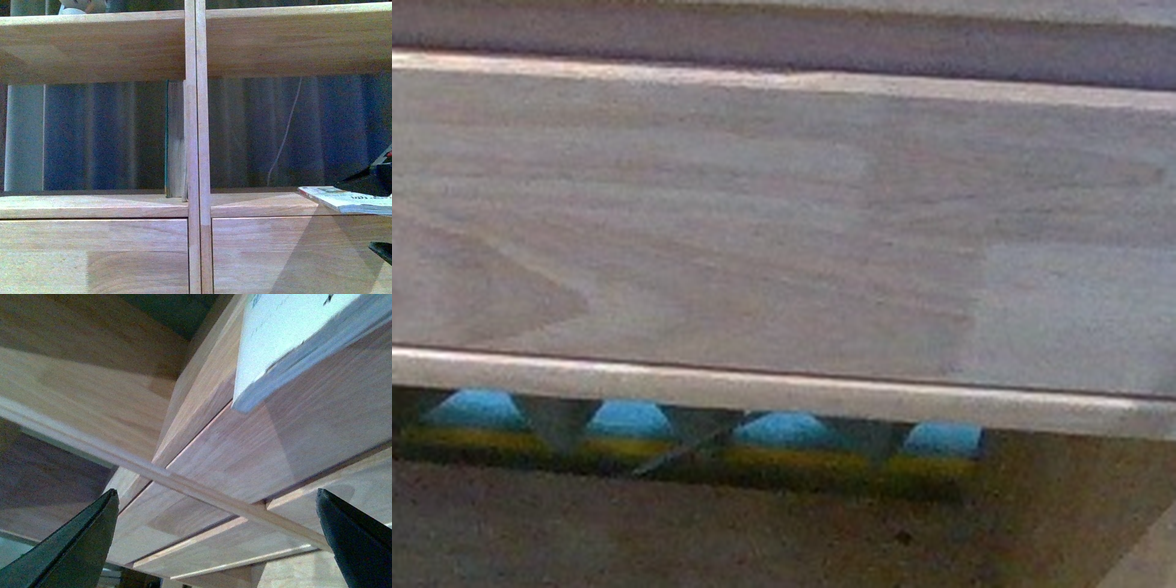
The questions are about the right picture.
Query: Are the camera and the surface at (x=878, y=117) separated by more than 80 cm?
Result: nope
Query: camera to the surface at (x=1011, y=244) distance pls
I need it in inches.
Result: 17.8 in
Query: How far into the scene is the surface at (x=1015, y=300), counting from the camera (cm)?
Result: 46.9 cm
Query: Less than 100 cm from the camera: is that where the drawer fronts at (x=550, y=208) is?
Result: yep
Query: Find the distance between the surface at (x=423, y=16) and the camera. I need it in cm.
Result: 39.7 cm
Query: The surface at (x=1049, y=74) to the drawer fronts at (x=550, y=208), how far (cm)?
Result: 18.5 cm
